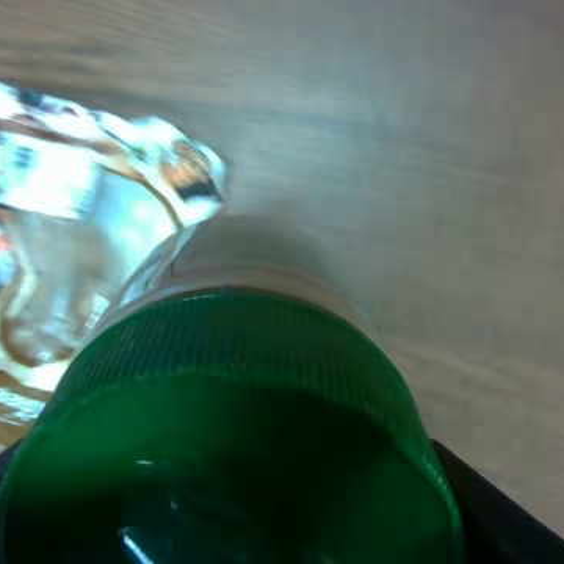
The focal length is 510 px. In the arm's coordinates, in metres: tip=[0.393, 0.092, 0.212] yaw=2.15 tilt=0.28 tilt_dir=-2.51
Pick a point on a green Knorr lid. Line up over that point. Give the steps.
Green Knorr lid: at (226, 445)
Going straight down, the gripper lands at: (240, 466)
Gap right in the picture ≈ -0.001 m
Gap up in the picture ≈ 0.020 m
Picture right, in the arm's axes = (cos(yaw), sin(yaw)) = (cos(2.15), sin(2.15)) = (-0.547, 0.837)
Picture up, in the arm's axes = (-sin(yaw), cos(yaw)) = (-0.837, -0.547)
Move = gap right × picture right + gap up × picture up = -0.001 × (-0.547, 0.837) + 0.020 × (-0.837, -0.547) = (-0.016, -0.012) m
New position = tip + move = (0.393, 0.092) + (-0.016, -0.012) = (0.377, 0.080) m
Distance to move = √((-0.016)² + (-0.012)²) = 0.02000 m
Lined up to begin with (within 0.02 m)? 0.02000 ≥ 0.02, so no
